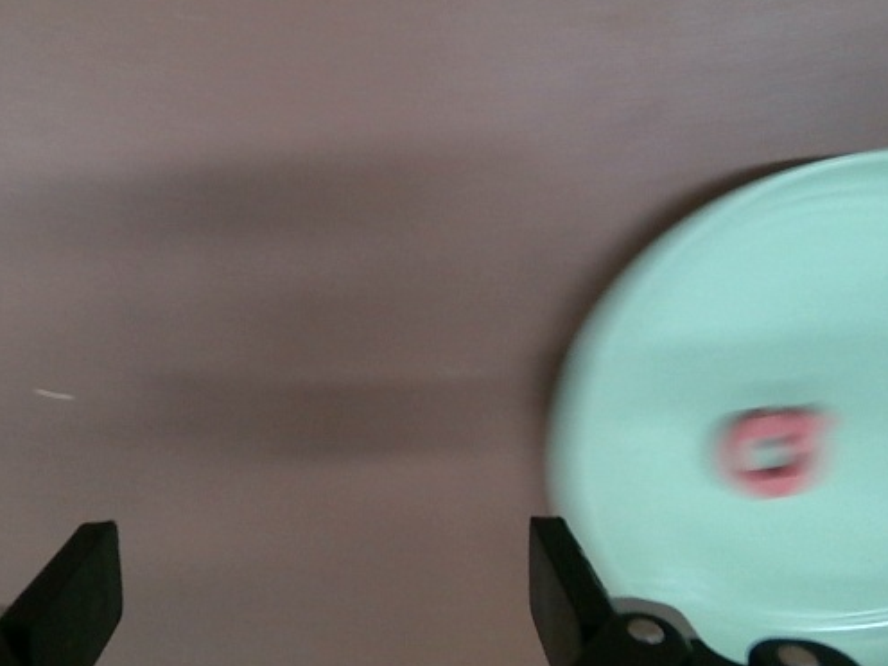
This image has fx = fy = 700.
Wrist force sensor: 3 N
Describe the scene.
A pale green round dish, partly out of frame on the right, sits on a brownish surface with a small pinkish-red ring-like item on it. Two dark gripper fingers show along the bottom edge. The rest of the surface is mostly bare, with soft shadows and a small pale mark on the left.
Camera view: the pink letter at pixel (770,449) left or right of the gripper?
Pretty sure it's right.
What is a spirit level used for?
A spirit level is used to check whether a surface is perfectly horizontal or vertical.
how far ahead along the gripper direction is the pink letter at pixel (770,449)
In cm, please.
Approx. 8.0 centimetres.
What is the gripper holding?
The gripper doesn't appear to be holding anything, as the space between its fingers is empty.
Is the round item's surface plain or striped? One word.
Plain
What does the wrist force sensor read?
The wrist force sensor reads 3 N.
